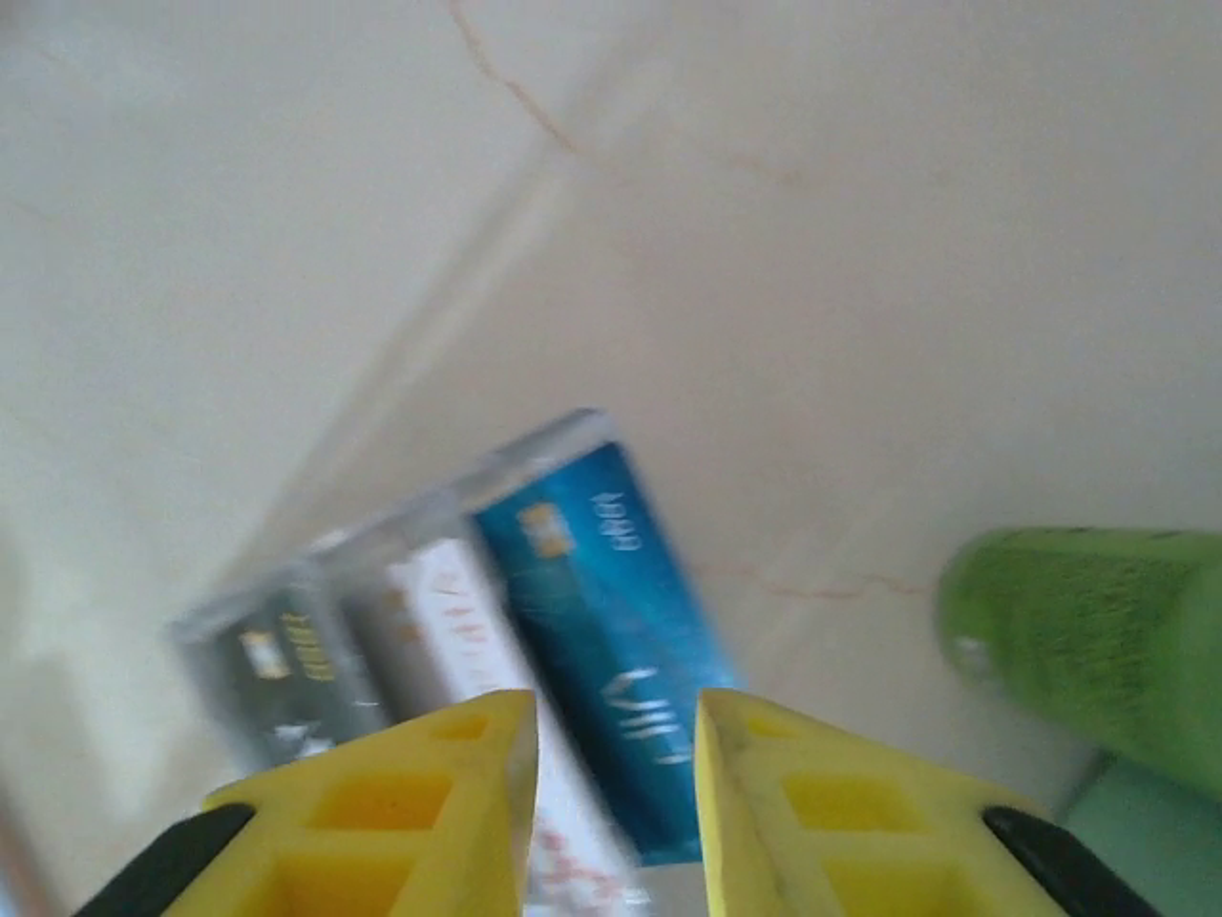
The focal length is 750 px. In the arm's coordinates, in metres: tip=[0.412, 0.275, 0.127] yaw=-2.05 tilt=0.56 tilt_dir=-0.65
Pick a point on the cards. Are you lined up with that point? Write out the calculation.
Cards: at (583, 591)
Going straight down, the gripper lands at: (585, 648)
Gap right in the picture ≈ -0.002 m
Gap up in the picture ≈ 0.012 m
Picture right, in the arm's axes = (cos(yaw), sin(yaw)) = (cos(-2.05), sin(-2.05)) = (-0.461, -0.887)
Picture up, in the arm's axes = (-sin(yaw), cos(yaw)) = (0.887, -0.461)
Move = gap right × picture right + gap up × picture up = -0.002 × (-0.461, -0.887) + 0.012 × (0.887, -0.461) = (0.012, -0.004) m
Target = tip + move = (0.412, 0.275) + (0.012, -0.004) = (0.424, 0.271) m
Length of the move = √(0.012² + (-0.004)²) = 0.013 m
Lined up (within 0.02 m)? 0.013 < 0.02, so yes
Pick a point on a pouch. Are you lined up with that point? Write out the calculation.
Pouch: at (1169, 841)
Going straight down, the gripper lands at: (585, 648)
Gap right in the picture ≈ 0.132 m
Gap up in the picture ≈ -0.045 m
Picture right, in the arm's axes = (cos(yaw), sin(yaw)) = (cos(-2.05), sin(-2.05)) = (-0.461, -0.887)
Picture up, in the arm's axes = (-sin(yaw), cos(yaw)) = (0.887, -0.461)
Move = gap right × picture right + gap up × picture up = 0.132 × (-0.461, -0.887) + (-0.045) × (0.887, -0.461) = (-0.101, -0.096) m
Target = tip + move = (0.412, 0.275) + (-0.101, -0.096) = (0.311, 0.179) m
Length of the move = √((-0.101)² + (-0.096)²) = 0.139 m
Lined up (within 0.02 m)? 0.139 ≥ 0.02, so no
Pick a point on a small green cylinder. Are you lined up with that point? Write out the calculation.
Small green cylinder: at (1079, 631)
Going straight down, the gripper lands at: (585, 648)
Gap right in the picture ≈ 0.099 m
Gap up in the picture ≈ 0.004 m
Picture right, in the arm's axes = (cos(yaw), sin(yaw)) = (cos(-2.05), sin(-2.05)) = (-0.461, -0.887)
Picture up, in the arm's axes = (-sin(yaw), cos(yaw)) = (0.887, -0.461)
Move = gap right × picture right + gap up × picture up = 0.099 × (-0.461, -0.887) + 0.004 × (0.887, -0.461) = (-0.042, -0.090) m
Target = tip + move = (0.412, 0.275) + (-0.042, -0.090) = (0.370, 0.185) m
Length of the move = √((-0.042)² + (-0.090)²) = 0.099 m
Lined up (within 0.02 m)? 0.099 ≥ 0.02, so no
